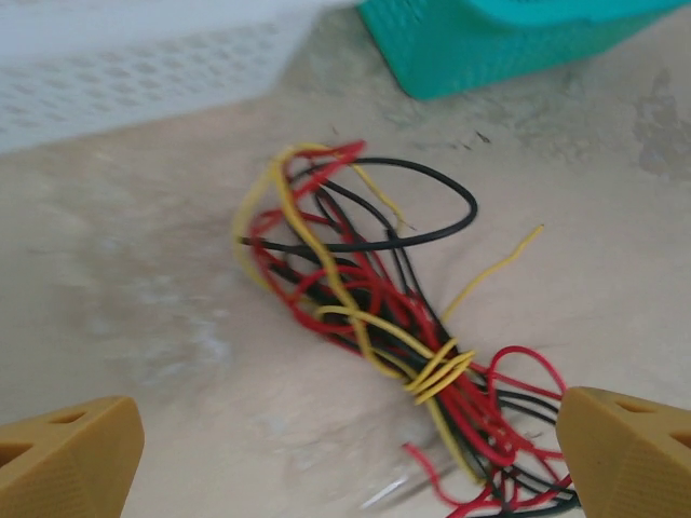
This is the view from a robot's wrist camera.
With a tolerance of 50 mm, is the gripper pointed at the white basket at (90, 65)?
No.
Report the teal basket at (445, 48)'s offset above or below the gripper's aim line in the gripper frame.
74 mm up.
Tool tip moves 260 mm along its heading. Still short of the teal basket at (445, 48) afterwards?
No.
Work out how far left or right the teal basket at (445, 48) is from the claw.
51 mm right.
How far ahead of your fingertips is the white basket at (90, 65), counting only the way the gripper faces?
94 mm.
